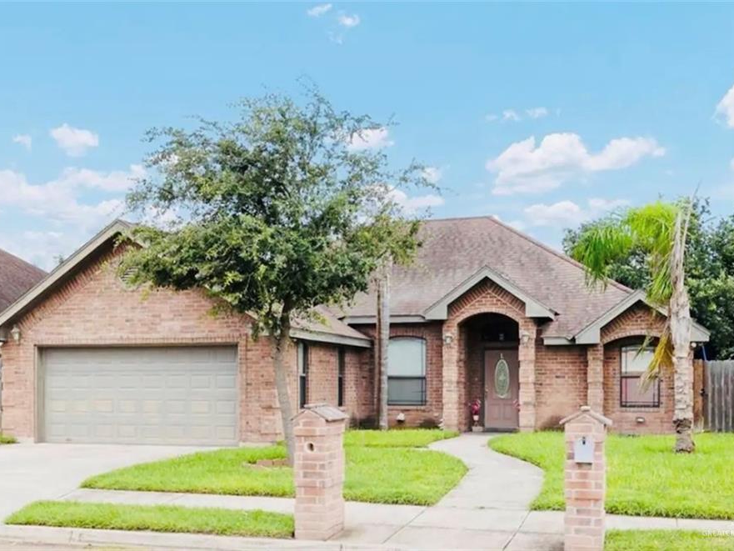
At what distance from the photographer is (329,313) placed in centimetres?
2189

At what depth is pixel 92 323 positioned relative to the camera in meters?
18.5

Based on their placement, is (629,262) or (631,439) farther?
(629,262)

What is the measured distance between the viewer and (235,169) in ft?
44.3

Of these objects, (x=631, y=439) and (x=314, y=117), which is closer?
(x=314, y=117)

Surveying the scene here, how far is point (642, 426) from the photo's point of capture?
66.3ft

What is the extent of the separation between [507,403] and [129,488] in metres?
12.5

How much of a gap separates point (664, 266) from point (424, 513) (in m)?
7.87

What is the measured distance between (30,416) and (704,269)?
62.4 ft

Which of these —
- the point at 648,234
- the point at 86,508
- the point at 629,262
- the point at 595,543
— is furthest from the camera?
the point at 629,262

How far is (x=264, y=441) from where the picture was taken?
17.0 m

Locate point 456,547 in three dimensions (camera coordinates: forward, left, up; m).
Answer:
(8.71, -0.85, -2.57)

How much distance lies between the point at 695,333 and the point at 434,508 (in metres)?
11.1

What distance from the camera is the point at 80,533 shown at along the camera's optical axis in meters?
9.33

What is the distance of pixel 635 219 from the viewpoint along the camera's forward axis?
628 inches

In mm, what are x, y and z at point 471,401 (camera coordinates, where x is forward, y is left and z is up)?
(22437, -2538, -3068)

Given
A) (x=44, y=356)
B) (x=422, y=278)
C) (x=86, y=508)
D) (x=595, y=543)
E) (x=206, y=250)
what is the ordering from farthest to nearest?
(x=422, y=278) > (x=44, y=356) > (x=206, y=250) > (x=86, y=508) > (x=595, y=543)

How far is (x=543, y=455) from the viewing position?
14.6 metres

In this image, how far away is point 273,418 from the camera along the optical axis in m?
17.1

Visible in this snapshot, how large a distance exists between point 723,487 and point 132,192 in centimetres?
914

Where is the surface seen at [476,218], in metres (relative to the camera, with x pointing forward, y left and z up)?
(25.30, -3.00, 1.56)

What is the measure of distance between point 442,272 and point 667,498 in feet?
44.7

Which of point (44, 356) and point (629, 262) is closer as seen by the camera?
point (44, 356)
